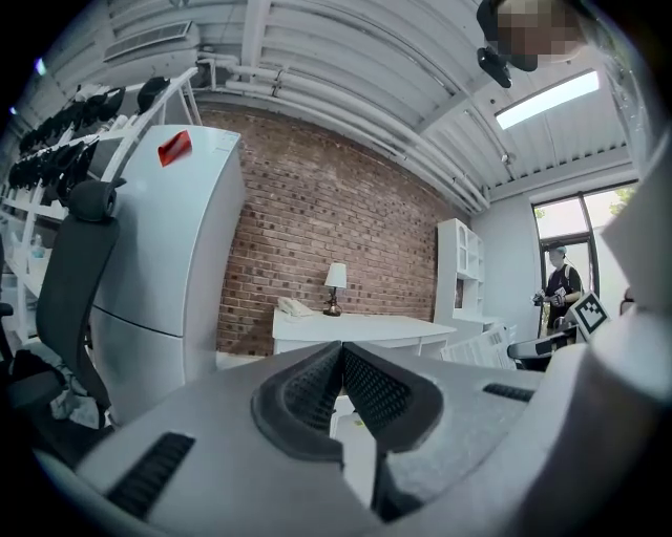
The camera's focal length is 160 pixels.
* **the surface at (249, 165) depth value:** 103.2 cm.
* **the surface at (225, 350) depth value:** 89.9 cm.
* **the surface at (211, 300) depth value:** 69.6 cm.
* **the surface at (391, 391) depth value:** 6.3 cm.
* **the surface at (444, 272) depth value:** 160.0 cm.
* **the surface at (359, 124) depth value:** 118.5 cm.
